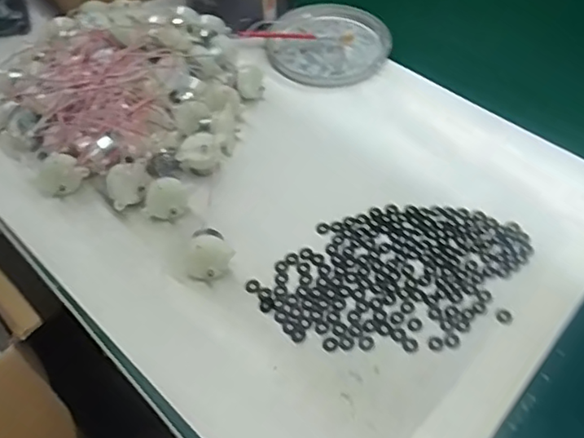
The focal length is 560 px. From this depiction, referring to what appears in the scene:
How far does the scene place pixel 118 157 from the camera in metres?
0.45

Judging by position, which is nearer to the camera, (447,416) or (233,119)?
(447,416)

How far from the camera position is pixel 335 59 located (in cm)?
57.2

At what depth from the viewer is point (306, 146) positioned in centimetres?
51.2

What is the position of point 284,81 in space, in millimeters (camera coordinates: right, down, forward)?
(-7, -139, 552)

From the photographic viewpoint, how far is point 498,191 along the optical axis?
45.8 centimetres

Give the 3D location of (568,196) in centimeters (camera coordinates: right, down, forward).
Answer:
(22.8, -1.9, 45.1)

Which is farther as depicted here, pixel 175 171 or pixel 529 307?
pixel 175 171

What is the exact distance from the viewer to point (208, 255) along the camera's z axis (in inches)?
15.91

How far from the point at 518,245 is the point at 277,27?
350 mm

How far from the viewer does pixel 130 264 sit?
433 mm

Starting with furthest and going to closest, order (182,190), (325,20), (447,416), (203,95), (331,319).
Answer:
(325,20)
(203,95)
(182,190)
(331,319)
(447,416)

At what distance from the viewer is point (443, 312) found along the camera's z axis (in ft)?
1.30

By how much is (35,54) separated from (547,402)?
1.738 feet

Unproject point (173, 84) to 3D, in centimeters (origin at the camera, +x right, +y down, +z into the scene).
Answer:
(-11.0, -12.6, 51.5)

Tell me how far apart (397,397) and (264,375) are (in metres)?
0.09

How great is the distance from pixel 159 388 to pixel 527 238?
0.952 ft

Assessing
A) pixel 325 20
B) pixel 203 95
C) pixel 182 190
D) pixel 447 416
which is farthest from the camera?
pixel 325 20

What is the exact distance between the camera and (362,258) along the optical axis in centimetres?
42.5

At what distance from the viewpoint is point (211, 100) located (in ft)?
1.65

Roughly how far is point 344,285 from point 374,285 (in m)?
0.02

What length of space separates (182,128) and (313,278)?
186 millimetres
